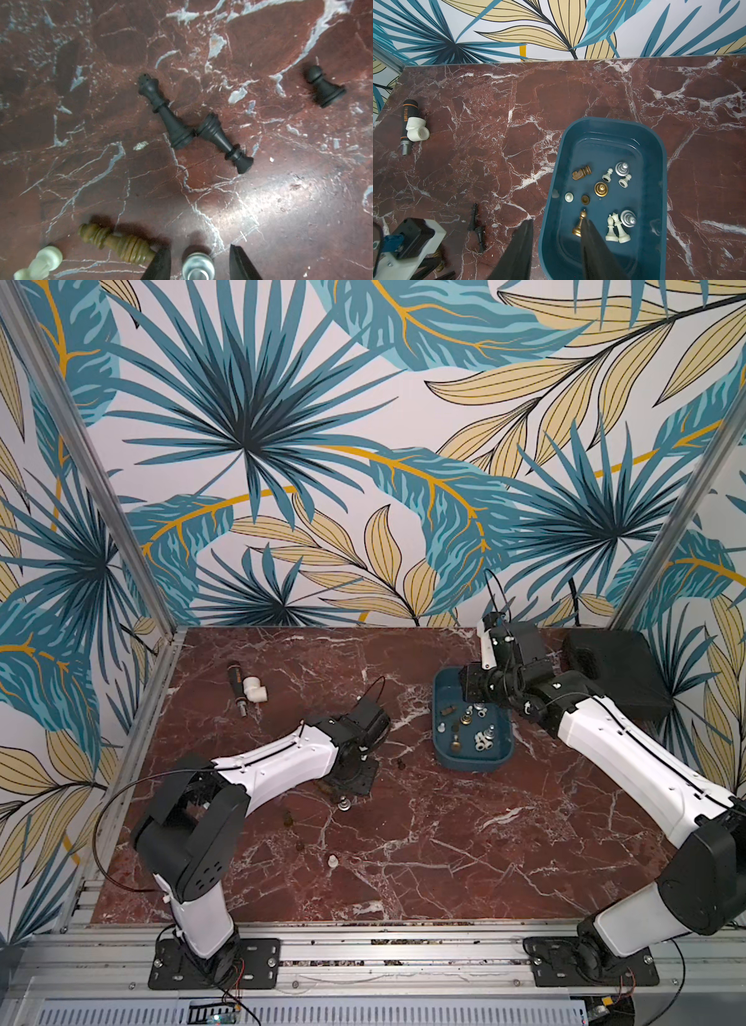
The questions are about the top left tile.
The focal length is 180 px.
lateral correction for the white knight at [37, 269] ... left
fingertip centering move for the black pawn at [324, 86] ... 0.075 meters to the right and 0.074 meters up
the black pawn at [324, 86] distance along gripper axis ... 0.048 meters
